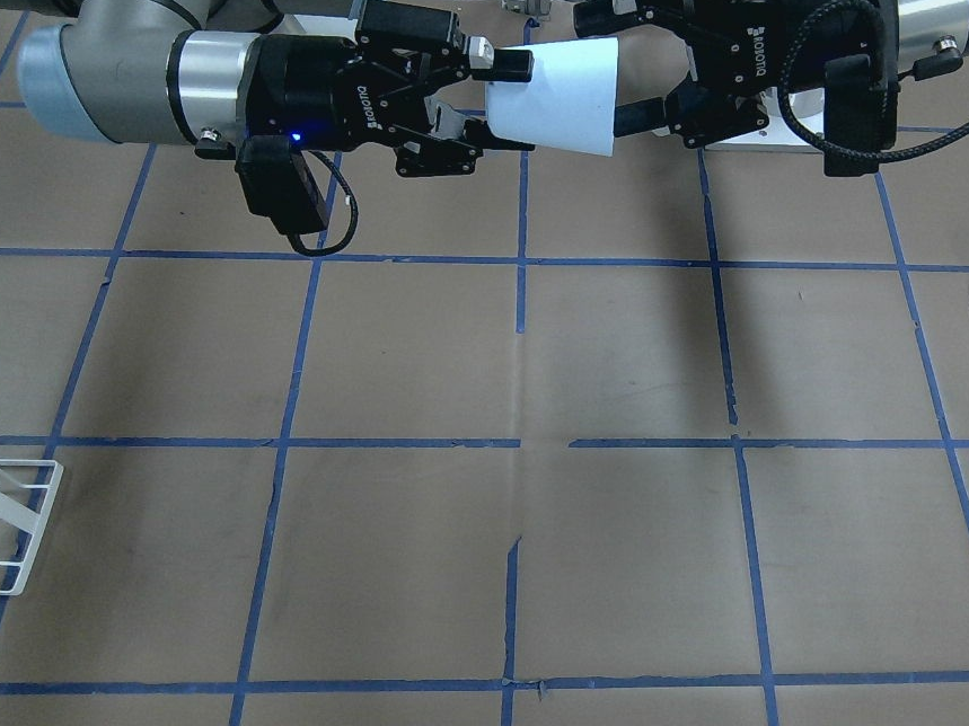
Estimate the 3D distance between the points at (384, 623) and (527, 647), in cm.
13.9
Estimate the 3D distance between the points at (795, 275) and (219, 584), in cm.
72.6
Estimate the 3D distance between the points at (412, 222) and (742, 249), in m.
0.42
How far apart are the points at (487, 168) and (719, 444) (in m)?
0.47
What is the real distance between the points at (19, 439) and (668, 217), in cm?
77.3
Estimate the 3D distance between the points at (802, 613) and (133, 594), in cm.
65.2
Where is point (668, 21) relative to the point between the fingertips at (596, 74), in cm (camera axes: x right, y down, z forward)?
4.0, -1.4, -5.2
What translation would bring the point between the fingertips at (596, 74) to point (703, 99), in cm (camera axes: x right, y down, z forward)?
6.9, 1.6, 0.0
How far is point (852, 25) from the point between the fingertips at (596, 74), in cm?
15.6
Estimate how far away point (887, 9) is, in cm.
43.8
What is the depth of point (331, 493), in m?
0.82
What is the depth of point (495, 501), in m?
0.82
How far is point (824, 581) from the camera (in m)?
0.80
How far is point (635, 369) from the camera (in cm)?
90.3
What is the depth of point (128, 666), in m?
0.72
